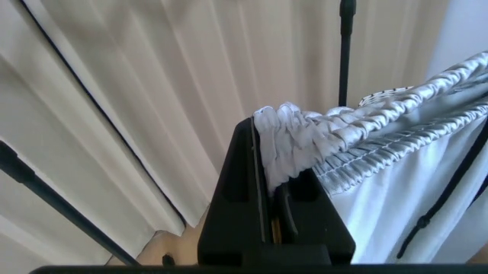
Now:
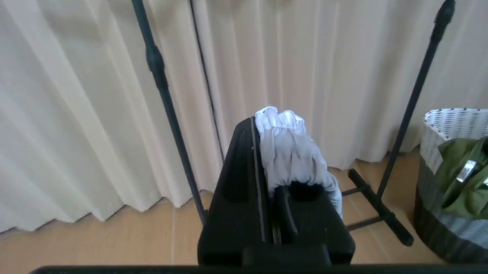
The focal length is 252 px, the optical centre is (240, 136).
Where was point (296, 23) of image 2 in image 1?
[198, 39]
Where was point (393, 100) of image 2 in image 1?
[327, 91]
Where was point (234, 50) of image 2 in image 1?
[136, 84]
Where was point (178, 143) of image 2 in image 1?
[81, 225]
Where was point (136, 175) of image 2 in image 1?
[69, 245]
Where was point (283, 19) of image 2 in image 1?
[182, 37]
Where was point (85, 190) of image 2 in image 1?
out of view
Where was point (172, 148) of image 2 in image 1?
[102, 205]
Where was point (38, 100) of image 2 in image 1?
out of view
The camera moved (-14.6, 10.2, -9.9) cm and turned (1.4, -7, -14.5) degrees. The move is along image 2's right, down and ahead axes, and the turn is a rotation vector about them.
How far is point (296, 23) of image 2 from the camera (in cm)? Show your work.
Same point in image 1: (198, 39)
Lens distortion: small
Without the rotation = (198, 39) rotated by (-1.4, 7, 14.5) degrees = (253, 43)
Disparity in x = 253 - 296 = -43 px
Pixels from centre = 253 - 240 = 13 px
Depth = (focal length · move right - pixels from centre · move ahead) / disparity = (252 · (-14.6) - 13 · (-9.9)) / (-43) = (-3679.2 - (-128.7)) / (-43) = -3550.5 / (-43) = 82.6 cm
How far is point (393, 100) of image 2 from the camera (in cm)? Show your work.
Same point in image 1: (327, 91)
Lens distortion: small
Without the rotation = (327, 91) rotated by (-1.4, 7, 14.5) degrees = (371, 123)
Disparity in y = 123 - 100 = 23 px
Pixels from centre = 123 - 136 = -13 px
Depth = (focal length · move down - pixels from centre · move ahead) / disparity = (252 · 10.2 - (-13) · (-9.9)) / 23 = (2570.4 - 128.7) / 23 = 2441.7 / 23 = 106.2 cm
